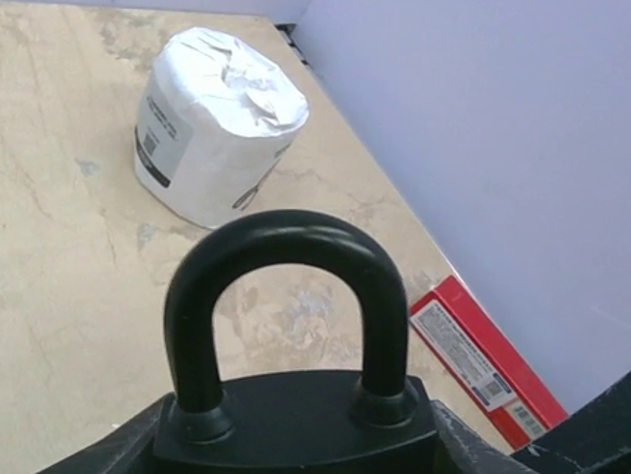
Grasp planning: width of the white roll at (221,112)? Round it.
4 inches
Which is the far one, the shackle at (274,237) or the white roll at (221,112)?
the white roll
